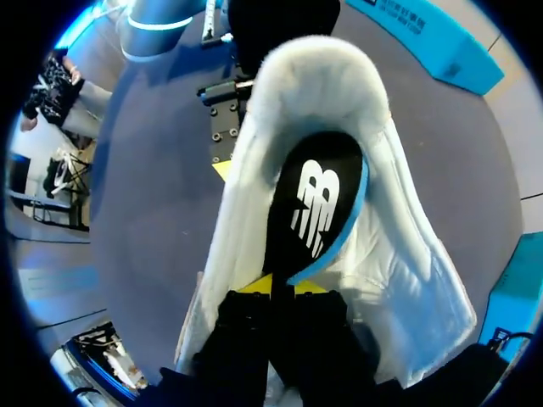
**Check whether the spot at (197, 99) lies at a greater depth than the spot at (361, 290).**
yes

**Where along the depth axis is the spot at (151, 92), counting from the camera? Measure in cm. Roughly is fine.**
18

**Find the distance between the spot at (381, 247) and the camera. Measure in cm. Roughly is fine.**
13

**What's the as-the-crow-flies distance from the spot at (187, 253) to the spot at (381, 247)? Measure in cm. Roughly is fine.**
18

